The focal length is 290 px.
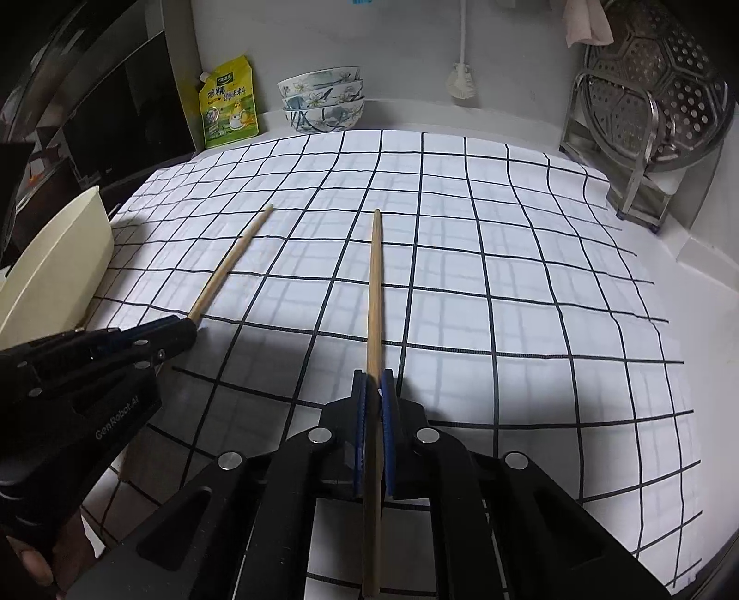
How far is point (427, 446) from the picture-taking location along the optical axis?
7.4 centimetres

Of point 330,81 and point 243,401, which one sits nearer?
point 243,401

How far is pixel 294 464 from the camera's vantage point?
0.213ft

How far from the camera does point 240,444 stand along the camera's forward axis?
113mm

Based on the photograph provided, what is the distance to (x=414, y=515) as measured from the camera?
92mm

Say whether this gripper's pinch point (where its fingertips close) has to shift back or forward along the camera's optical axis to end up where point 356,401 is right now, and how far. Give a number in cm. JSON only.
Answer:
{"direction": "back", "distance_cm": 3.3}

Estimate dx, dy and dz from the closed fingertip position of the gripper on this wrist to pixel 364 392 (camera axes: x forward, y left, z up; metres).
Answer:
(-0.026, 0.004, 0.007)

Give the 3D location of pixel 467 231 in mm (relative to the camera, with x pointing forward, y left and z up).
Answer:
(196, -71, 61)

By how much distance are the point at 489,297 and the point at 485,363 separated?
1.75 inches

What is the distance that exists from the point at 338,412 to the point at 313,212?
0.178 meters

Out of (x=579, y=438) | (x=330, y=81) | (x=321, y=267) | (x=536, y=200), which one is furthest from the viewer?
(x=330, y=81)

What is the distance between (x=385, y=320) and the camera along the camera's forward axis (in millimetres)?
152

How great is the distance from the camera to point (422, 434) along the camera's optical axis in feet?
0.259

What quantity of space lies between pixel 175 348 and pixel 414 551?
152mm

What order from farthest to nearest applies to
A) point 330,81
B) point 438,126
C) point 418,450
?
1. point 438,126
2. point 330,81
3. point 418,450

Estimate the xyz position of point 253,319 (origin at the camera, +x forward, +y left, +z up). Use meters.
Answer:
(0.157, 0.069, -0.003)

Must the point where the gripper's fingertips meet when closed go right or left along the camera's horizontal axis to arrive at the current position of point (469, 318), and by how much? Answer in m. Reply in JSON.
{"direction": "right", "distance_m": 0.053}

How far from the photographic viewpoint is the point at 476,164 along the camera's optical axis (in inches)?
10.09

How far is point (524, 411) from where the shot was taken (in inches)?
4.52

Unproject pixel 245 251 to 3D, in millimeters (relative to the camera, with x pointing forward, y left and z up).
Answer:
(196, 95, 48)

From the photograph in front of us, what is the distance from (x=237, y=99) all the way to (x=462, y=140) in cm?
41.4

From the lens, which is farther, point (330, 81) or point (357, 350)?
point (330, 81)

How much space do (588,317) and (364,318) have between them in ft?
0.466

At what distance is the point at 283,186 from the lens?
0.257m

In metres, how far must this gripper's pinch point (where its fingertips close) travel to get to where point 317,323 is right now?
0.050

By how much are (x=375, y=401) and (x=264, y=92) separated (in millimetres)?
548

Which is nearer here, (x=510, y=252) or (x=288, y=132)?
(x=510, y=252)
